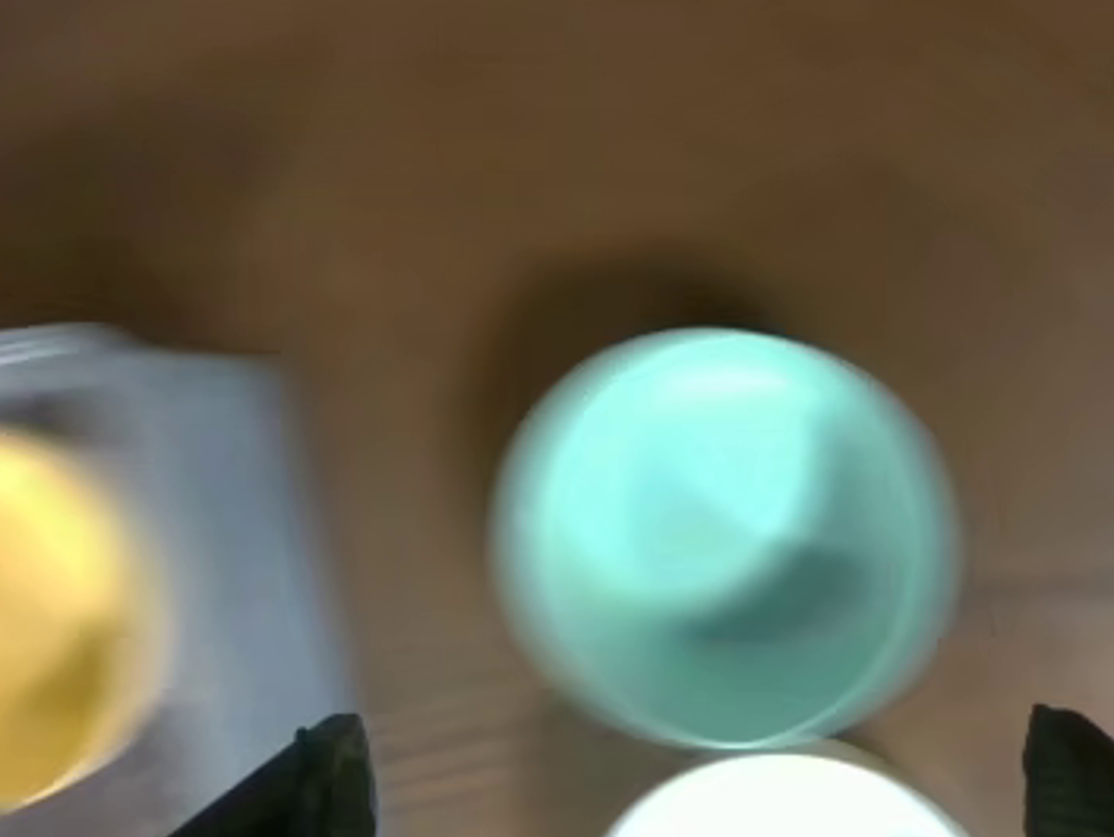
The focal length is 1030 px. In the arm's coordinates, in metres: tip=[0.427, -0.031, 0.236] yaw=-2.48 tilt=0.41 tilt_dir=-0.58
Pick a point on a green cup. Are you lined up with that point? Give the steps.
Green cup: pixel (724, 497)
Going straight down, the gripper lands at: (783, 474)
Error right in the picture ~ -0.019 m
Error up in the picture ~ -0.008 m
Picture right, in the arm's axes = (cos(yaw), sin(yaw)) = (cos(-2.48), sin(-2.48)) = (-0.789, -0.614)
Picture up, in the arm's axes = (-sin(yaw), cos(yaw)) = (0.614, -0.789)
Move = error right * picture right + error up * picture up = -0.019 * (-0.789, -0.614) + (-0.008) * (0.614, -0.789) = (0.010, 0.018) m
Target = tip + move = (0.427, -0.031) + (0.010, 0.018) = (0.437, -0.013) m
Length of the move = sqrt(0.010**2 + 0.018**2) = 0.021 m
Lined up (within 0.02 m)? 0.021 >= 0.02, so no
